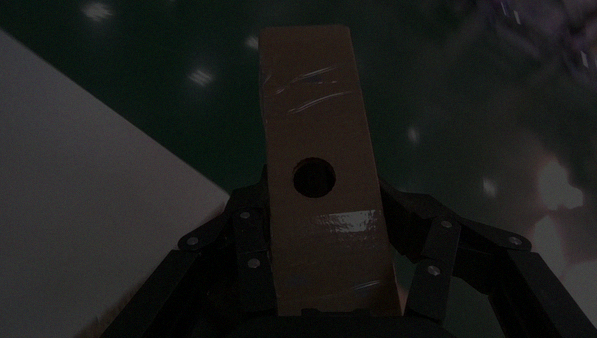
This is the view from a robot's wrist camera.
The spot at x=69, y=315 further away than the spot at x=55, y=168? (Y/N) N
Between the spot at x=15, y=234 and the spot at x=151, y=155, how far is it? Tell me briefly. About 9.9 inches, straight-line.
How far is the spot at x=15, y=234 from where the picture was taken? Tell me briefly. I'd estimate 19.5 inches.
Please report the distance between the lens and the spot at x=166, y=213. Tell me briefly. 23.3 inches, roughly.
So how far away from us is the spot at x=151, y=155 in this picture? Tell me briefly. Its depth is about 25.3 inches.
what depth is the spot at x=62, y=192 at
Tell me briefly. It's 21.7 inches away.
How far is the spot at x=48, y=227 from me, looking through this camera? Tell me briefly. Somewhere near 20.3 inches.
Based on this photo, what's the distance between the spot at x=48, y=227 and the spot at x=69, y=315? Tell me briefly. Around 6.0 inches, point to point.
